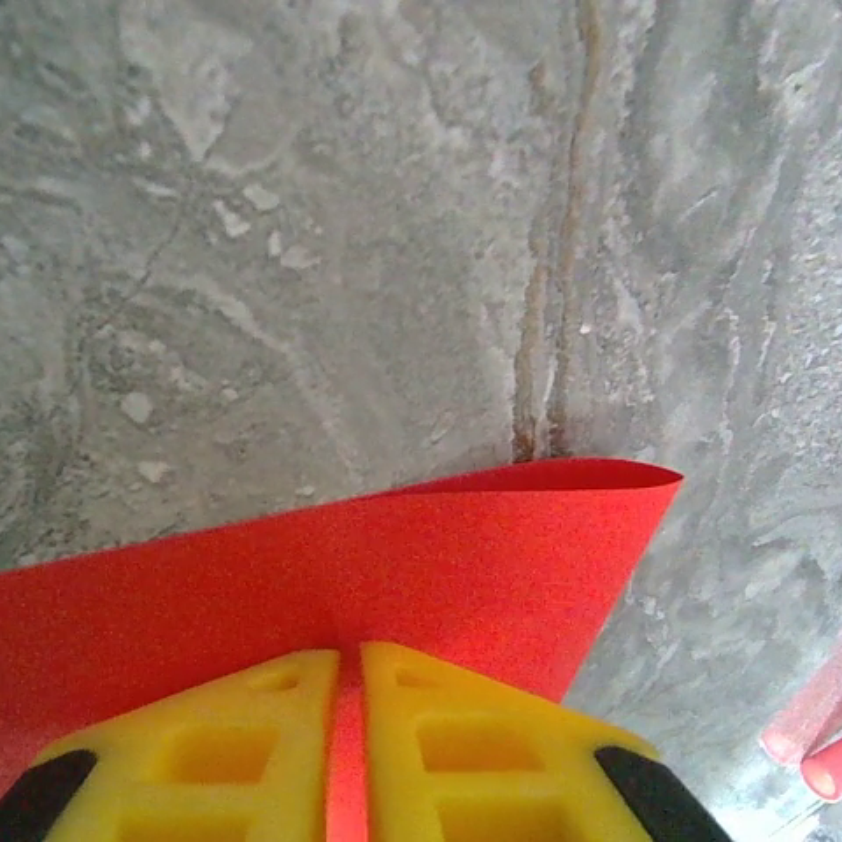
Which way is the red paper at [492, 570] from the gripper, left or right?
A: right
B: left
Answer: A
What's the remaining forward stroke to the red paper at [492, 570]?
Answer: 0.9cm
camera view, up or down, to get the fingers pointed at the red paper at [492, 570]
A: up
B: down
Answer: A
